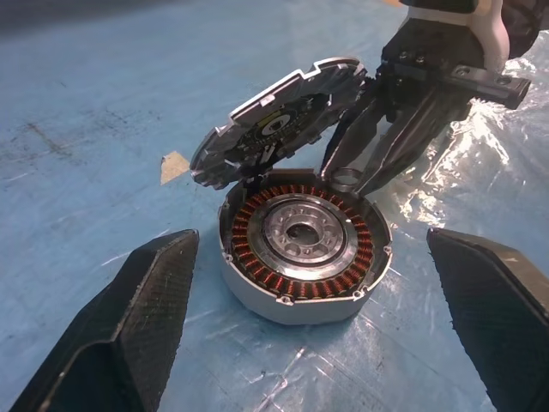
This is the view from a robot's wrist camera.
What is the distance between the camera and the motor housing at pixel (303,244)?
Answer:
171 mm
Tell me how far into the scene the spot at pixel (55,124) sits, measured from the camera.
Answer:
262 mm
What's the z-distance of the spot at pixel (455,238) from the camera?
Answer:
87 mm
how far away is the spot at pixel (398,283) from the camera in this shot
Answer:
198 mm
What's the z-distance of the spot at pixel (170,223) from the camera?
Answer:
208 mm
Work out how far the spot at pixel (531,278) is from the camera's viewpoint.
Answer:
68 mm
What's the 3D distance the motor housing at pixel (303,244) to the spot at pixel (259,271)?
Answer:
28 mm
